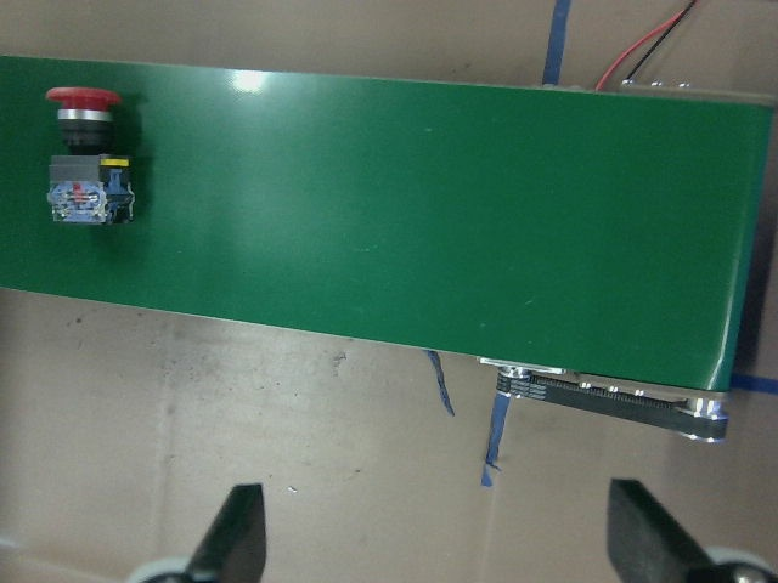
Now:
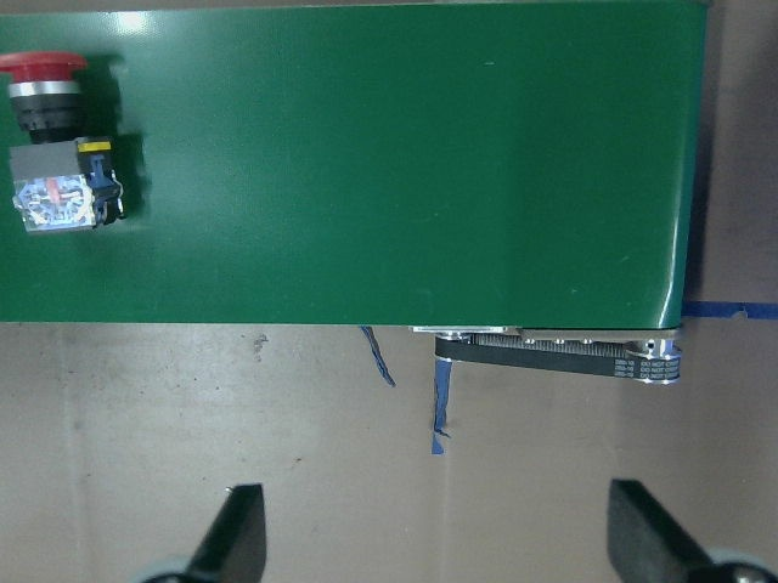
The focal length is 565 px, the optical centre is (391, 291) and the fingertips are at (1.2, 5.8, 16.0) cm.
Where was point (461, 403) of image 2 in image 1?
[514, 441]
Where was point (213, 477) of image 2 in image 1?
[278, 476]
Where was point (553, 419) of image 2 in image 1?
[601, 468]
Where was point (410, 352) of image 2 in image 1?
[473, 386]
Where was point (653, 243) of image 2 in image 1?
[710, 312]
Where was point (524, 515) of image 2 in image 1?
[562, 559]
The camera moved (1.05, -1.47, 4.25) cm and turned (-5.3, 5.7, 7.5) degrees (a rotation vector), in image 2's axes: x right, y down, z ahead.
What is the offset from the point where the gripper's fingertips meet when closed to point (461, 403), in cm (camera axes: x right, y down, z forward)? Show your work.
Same point in image 1: (514, 441)
Lens distortion: small
With the camera's turn undone = (514, 441) rotated by (5.3, -5.7, -7.5) degrees = (469, 371)
Parallax in y = 371 − 403 = -32 px
Pixels from centre = 371 − 291 = 80 px
Depth = (focal length × move down − pixels from centre × move ahead) ÷ parallax = (565 × (-1.47) − 80 × 4.25) ÷ (-32) = (-830.55 − 340) ÷ (-32) = -1170.55 ÷ (-32) = 36.6 cm
Right of the camera = (x − centre x) × depth ÷ focal length = (461 − 391) × 36.6 ÷ 565 = 4.5 cm
Down from the camera = (y − centre y) × depth ÷ focal length = (403 − 291) × 36.6 ÷ 565 = 7.3 cm
Offset = (right, down, depth) − fingertips = (4.5, 7.3, 36.6) − (1.2, 5.8, 16.0) = (3.3, 1.5, 20.6) cm
If I closed now, would that point be between the fingertips? no
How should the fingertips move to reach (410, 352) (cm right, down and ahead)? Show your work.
Same point in image 1: (473, 386)
Lens distortion: small
With the camera's turn undone = (473, 386) rotated by (5.3, -5.7, -7.5) degrees = (424, 325)
Parallax in y = 325 − 352 = -27 px
Pixels from centre = 325 − 291 = 34 px
Depth = (focal length × move down − pixels from centre × move ahead) ÷ parallax = (565 × (-1.47) − 34 × 4.25) ÷ (-27) = (-830.55 − 144.5) ÷ (-27) = -975.05 ÷ (-27) = 36.1 cm
Right of the camera = (x − centre x) × depth ÷ focal length = (410 − 391) × 36.1 ÷ 565 = 1.2 cm
Down from the camera = (y − centre y) × depth ÷ focal length = (352 − 291) × 36.1 ÷ 565 = 3.9 cm
Offset = (right, down, depth) − fingertips = (1.2, 3.9, 36.1) − (1.2, 5.8, 16.0) = (0.0, -1.9, 20.1) cm
If I closed now, would that point be between the fingertips? no
